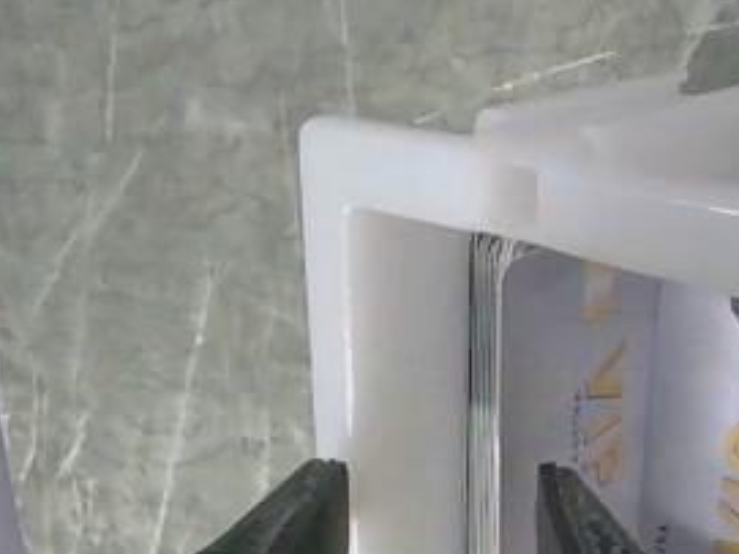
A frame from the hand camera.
- camera depth of the point at x=424, y=72: 0.228 m
- the point at x=235, y=320 z distance from camera: 0.294 m
- the point at x=729, y=377 distance from the point at x=424, y=72: 0.097 m
